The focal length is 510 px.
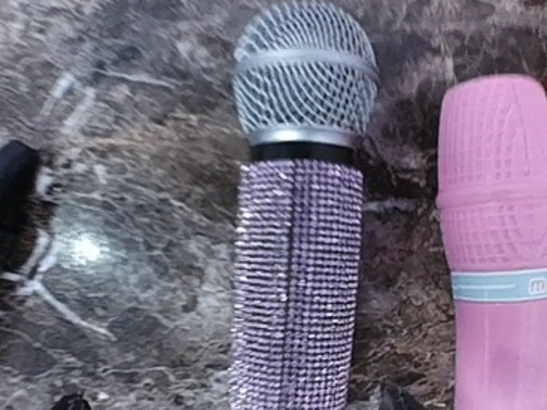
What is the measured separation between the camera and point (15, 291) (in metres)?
0.211

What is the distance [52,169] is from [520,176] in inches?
7.43

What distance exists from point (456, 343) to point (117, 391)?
0.442 feet

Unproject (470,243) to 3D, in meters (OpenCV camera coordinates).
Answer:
(0.061, 0.013, 0.151)

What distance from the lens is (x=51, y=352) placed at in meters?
0.204

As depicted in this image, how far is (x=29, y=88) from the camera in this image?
223 mm

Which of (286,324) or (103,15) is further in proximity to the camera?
(103,15)

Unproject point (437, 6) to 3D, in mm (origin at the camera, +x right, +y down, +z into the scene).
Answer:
(70, -81, 195)

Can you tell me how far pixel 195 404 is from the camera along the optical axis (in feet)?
0.629

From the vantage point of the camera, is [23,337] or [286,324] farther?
[23,337]

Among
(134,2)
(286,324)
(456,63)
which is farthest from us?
(134,2)

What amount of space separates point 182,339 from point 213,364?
16mm

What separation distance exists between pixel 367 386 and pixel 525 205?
88 mm

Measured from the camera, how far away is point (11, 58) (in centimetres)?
22.8

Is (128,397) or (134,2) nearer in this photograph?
(128,397)

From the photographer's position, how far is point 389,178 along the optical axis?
190 mm

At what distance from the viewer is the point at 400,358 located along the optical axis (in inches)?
7.15

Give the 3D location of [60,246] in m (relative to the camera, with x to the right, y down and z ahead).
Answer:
(-0.093, 0.019, 0.210)

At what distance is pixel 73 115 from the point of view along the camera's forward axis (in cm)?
21.7

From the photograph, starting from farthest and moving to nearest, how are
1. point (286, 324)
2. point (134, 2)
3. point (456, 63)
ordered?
1. point (134, 2)
2. point (456, 63)
3. point (286, 324)

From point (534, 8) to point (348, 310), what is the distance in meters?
0.148

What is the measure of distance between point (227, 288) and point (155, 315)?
32mm

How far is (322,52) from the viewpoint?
15.3 centimetres
